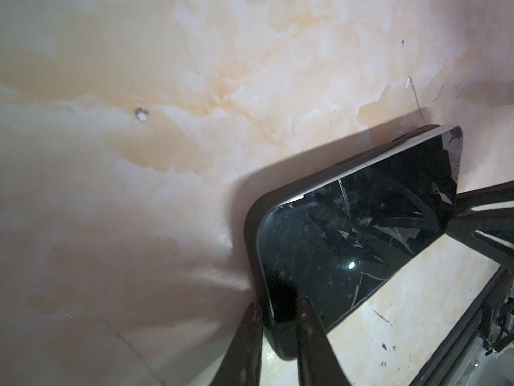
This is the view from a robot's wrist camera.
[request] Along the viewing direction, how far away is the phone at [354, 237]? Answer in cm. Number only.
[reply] 10.8
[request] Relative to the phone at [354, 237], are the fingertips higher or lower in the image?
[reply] lower
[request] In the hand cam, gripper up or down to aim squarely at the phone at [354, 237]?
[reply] up
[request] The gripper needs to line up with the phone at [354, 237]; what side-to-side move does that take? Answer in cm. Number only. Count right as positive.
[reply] 3.7
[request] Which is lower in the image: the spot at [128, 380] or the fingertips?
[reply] the spot at [128, 380]
